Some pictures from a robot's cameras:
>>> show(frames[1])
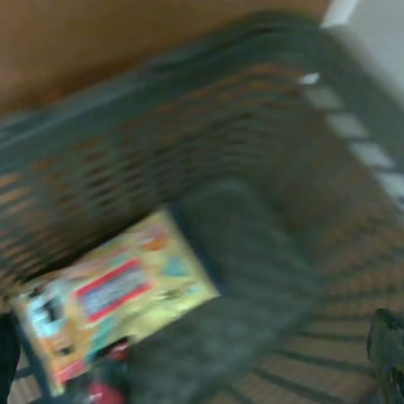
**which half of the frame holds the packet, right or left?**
left

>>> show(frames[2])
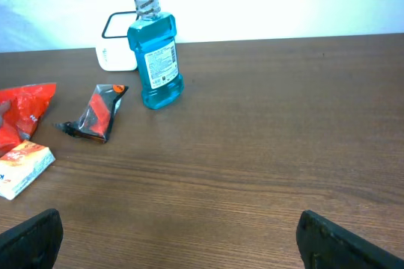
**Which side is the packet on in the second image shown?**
left

